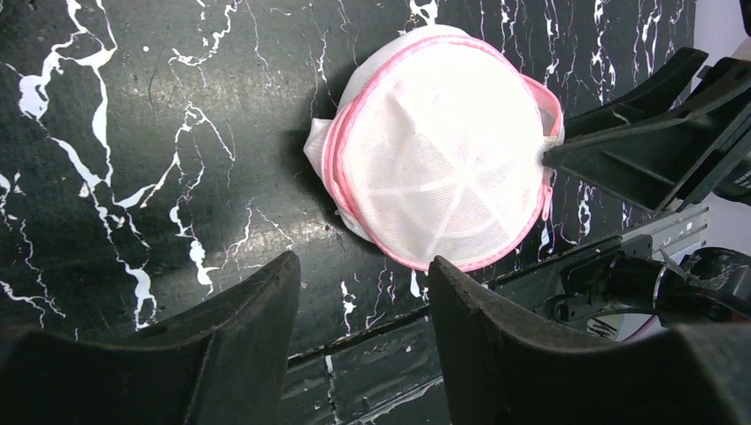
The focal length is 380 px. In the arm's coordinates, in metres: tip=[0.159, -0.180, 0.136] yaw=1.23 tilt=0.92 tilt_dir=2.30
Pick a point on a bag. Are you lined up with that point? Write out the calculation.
Bag: at (423, 155)
Where the gripper would land, going straight down: (266, 226)
Offset right in the image ≈ 0.078 m
Offset up in the image ≈ 0.046 m
Image right, in the arm's axes = (cos(yaw), sin(yaw)) = (cos(1.23), sin(1.23)) = (0.334, 0.942)
Image up, in the arm's axes = (-sin(yaw), cos(yaw)) = (-0.942, 0.334)
Move = offset right · image right + offset up · image up = 0.078 · (0.334, 0.942) + 0.046 · (-0.942, 0.334) = (-0.017, 0.089) m
Goal = tip + move = (0.159, -0.180) + (-0.017, 0.089) = (0.142, -0.091) m
Length of the move = √((-0.017)² + 0.089²) = 0.091 m
Lined up (within 0.02 m)? 0.091 ≥ 0.02, so no
